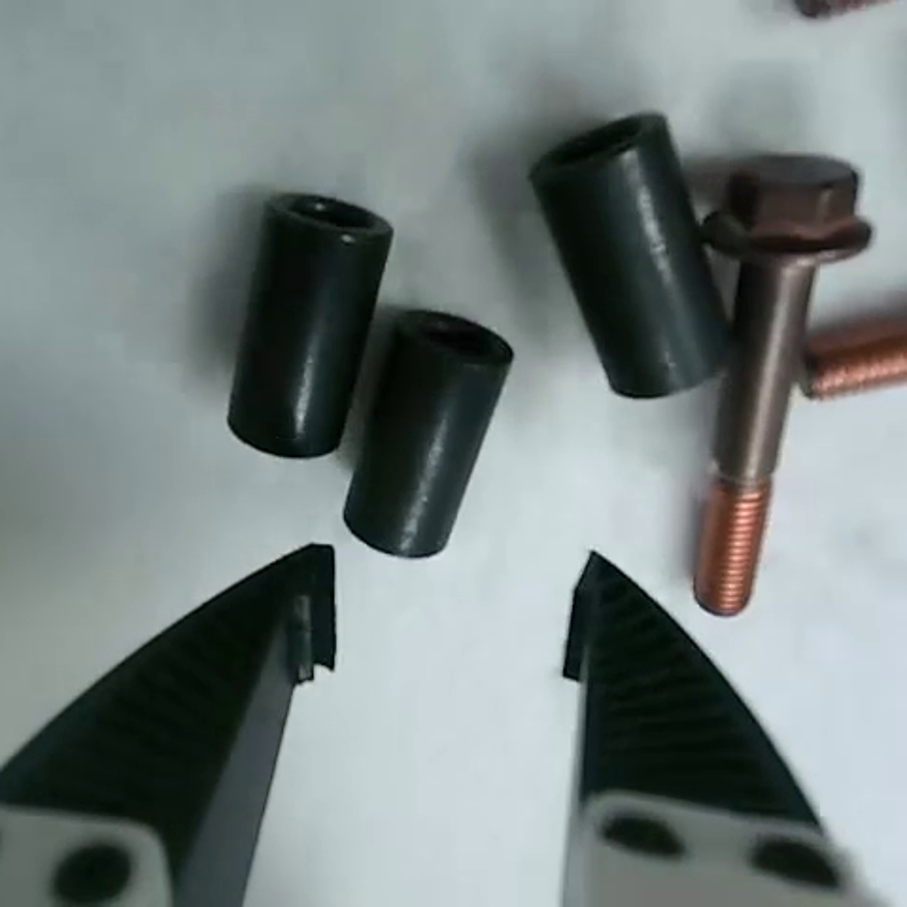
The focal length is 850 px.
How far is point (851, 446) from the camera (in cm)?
13.5
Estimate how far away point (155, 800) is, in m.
0.082
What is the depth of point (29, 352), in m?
0.134
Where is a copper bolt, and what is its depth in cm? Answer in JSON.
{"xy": [906, 348], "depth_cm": 12.2}
